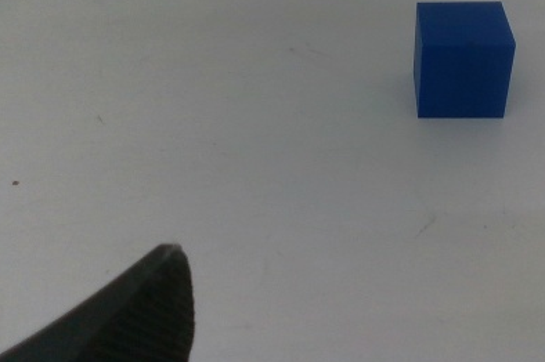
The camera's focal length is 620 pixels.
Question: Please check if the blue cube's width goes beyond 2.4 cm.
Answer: Yes

